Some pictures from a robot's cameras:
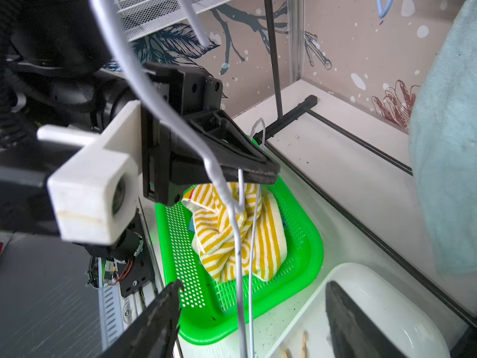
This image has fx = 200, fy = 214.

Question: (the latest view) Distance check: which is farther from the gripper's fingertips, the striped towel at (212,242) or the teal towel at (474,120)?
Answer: teal towel

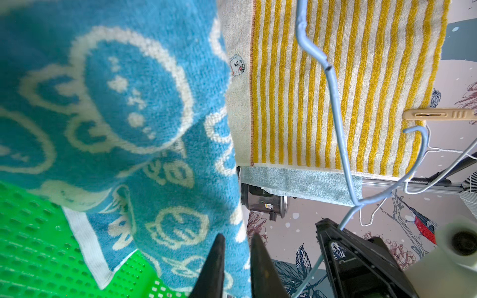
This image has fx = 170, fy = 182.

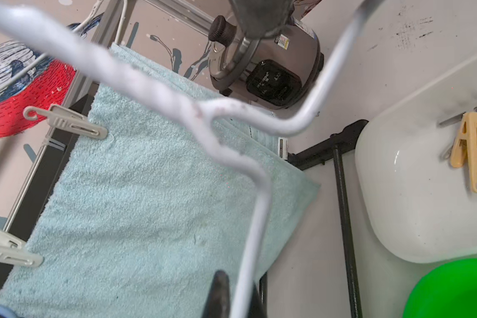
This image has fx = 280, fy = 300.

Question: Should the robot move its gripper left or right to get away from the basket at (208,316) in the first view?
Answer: right

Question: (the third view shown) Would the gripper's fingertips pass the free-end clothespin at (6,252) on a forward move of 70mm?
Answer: Nope.

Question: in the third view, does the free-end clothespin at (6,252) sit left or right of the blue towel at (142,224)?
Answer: left

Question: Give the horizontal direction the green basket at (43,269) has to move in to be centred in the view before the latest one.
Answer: right

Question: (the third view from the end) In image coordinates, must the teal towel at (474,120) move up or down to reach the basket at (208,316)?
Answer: down

